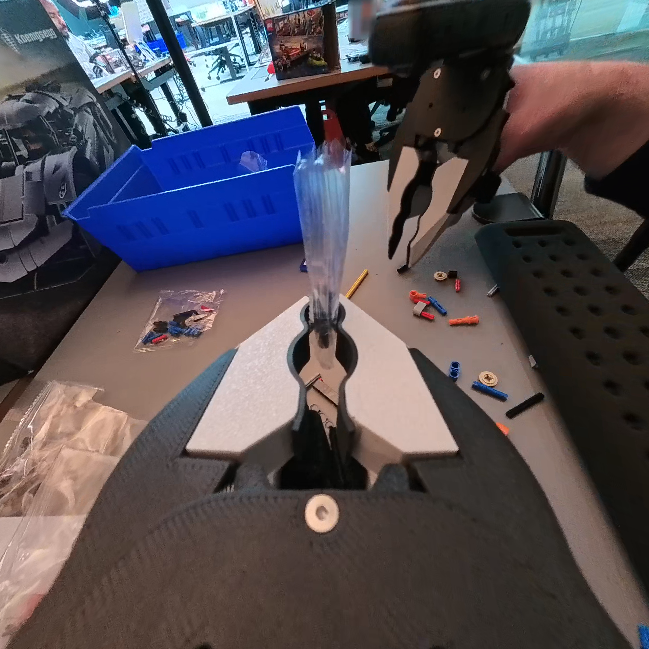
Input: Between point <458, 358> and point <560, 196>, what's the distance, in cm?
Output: 180 centimeters.
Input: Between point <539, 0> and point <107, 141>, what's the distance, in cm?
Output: 451 centimeters.
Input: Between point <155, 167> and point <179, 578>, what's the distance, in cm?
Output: 58 centimeters.
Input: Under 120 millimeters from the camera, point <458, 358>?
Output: No.
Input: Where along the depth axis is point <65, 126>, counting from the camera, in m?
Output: 0.36 meters.
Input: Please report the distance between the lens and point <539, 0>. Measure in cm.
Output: 273 centimeters.
